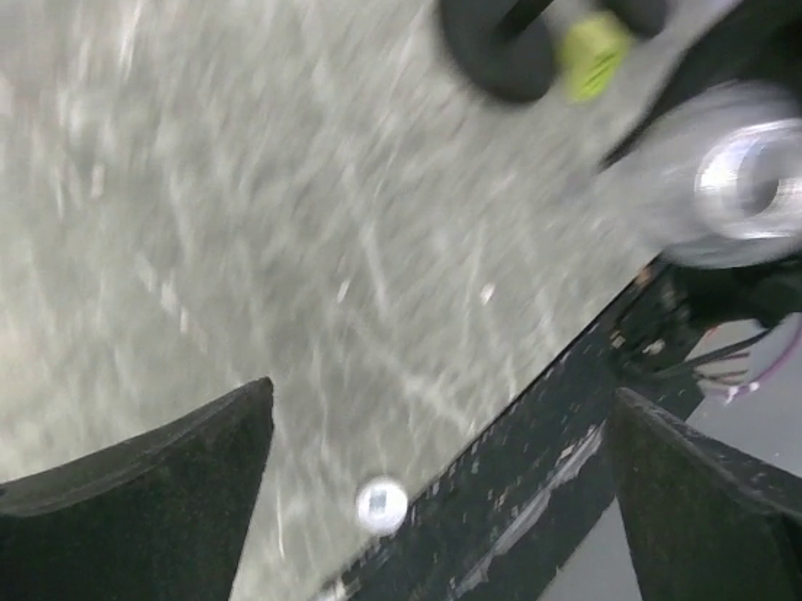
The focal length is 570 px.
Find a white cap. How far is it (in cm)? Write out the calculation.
Pixel: (382, 503)
Edges: (382, 478), (382, 534)
Span in the image = 534 - 478 = 56 px
True span ≈ 3.4 cm
Distance from the camera = focal length · true span / span in the image = 570 · 3.4 / 56 = 34.6 cm
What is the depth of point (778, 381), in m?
0.57
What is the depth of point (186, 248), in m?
0.31
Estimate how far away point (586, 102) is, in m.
0.48
